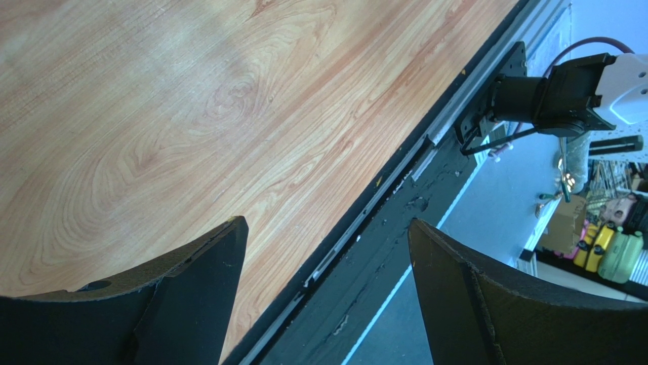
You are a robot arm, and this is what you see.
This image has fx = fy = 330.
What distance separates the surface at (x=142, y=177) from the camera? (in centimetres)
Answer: Approximately 21.1 centimetres
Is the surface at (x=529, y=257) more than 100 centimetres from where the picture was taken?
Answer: No
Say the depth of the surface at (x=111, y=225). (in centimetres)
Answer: Approximately 20.6 centimetres
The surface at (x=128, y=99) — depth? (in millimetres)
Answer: Approximately 196 millimetres
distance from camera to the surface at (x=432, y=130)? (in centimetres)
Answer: Approximately 42.1 centimetres
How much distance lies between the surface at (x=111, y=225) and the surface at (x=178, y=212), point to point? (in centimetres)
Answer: Approximately 4.1 centimetres
